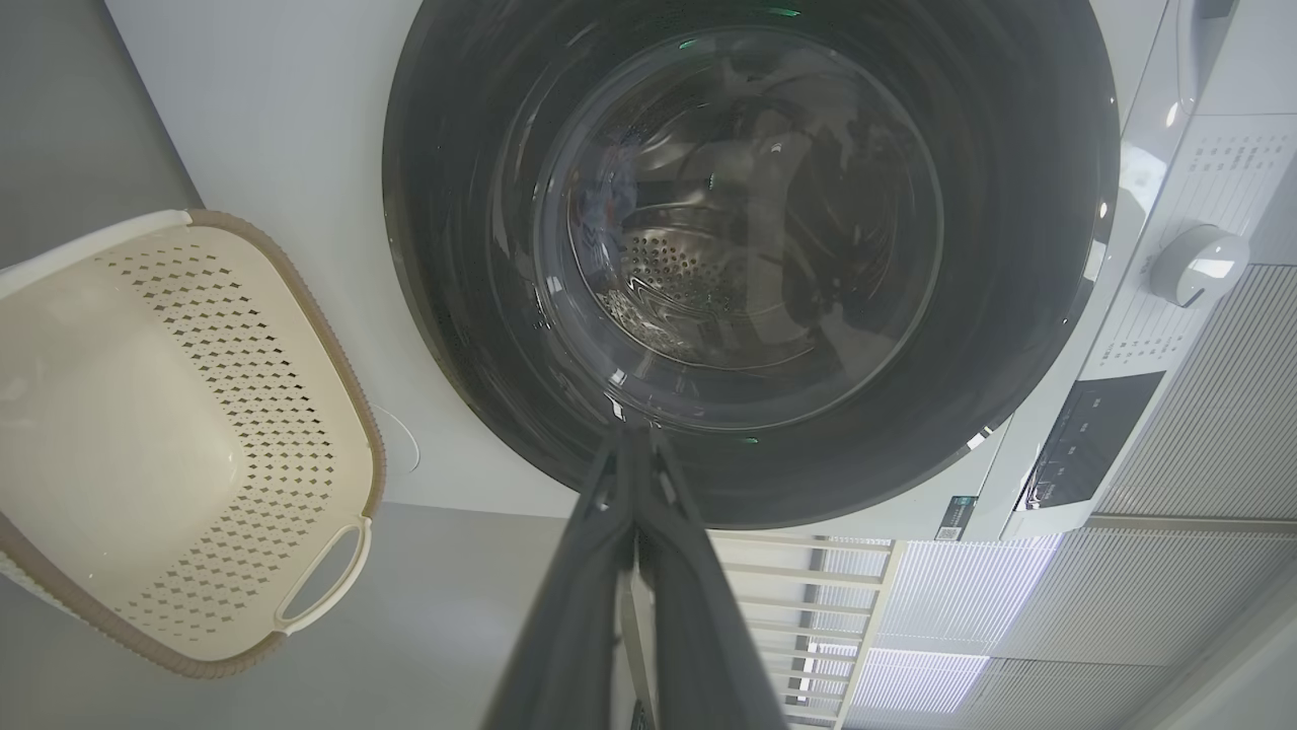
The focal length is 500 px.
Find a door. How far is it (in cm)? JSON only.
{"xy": [1013, 204], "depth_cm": 27.0}
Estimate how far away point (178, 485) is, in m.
0.387
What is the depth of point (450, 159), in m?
0.300
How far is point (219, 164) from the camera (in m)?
0.360
